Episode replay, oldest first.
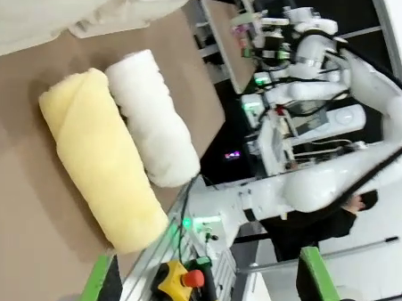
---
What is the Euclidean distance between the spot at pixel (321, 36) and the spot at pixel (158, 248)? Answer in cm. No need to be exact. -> Roughly 80 centimetres
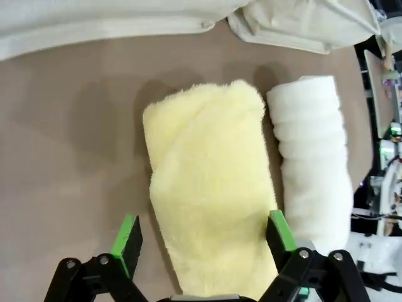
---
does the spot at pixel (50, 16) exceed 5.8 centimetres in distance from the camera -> Yep
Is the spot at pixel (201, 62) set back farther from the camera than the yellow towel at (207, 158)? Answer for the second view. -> Yep
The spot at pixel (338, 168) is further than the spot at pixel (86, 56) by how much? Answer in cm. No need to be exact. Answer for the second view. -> Roughly 6 centimetres
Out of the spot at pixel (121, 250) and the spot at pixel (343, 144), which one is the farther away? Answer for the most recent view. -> The spot at pixel (343, 144)
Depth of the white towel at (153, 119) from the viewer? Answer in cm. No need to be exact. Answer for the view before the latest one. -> Roughly 46 centimetres
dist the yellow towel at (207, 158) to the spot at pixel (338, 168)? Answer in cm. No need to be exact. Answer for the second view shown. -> Roughly 16 centimetres
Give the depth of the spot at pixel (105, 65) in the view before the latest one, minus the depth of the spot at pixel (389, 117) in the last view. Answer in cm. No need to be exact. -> -101 centimetres
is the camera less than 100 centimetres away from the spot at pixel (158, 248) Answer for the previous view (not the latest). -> Yep
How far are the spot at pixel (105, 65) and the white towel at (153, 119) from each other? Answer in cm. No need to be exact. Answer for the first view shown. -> Roughly 12 centimetres
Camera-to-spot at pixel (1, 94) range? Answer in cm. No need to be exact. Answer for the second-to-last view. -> Roughly 29 centimetres
